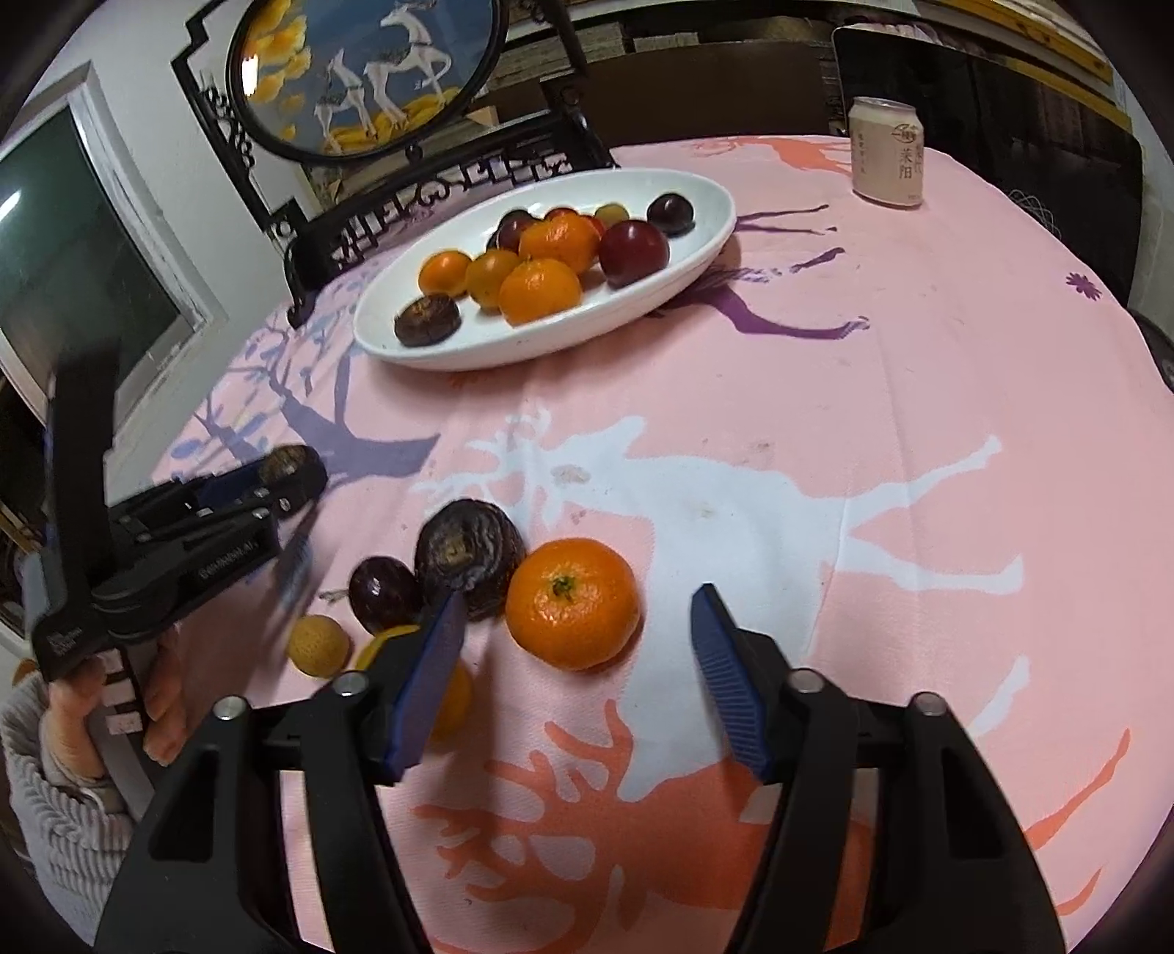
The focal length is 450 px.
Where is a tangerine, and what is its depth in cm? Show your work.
Position in the image: (572, 601)
Opposite edges: (517, 569), (631, 636)
Apparent size = sqrt((631 - 517)**2 + (636 - 569)**2) = 132 px
Actual size ~ 3.6 cm
Depth = focal length * actual size / apparent size = 450 * 3.6 / 132 = 12.3 cm
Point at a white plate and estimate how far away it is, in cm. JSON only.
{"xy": [483, 343], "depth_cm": 18.1}
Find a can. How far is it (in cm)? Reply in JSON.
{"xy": [874, 150], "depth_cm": 22.1}
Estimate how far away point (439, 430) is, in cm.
21.3
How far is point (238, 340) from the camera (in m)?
1.013
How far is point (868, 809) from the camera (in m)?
0.075
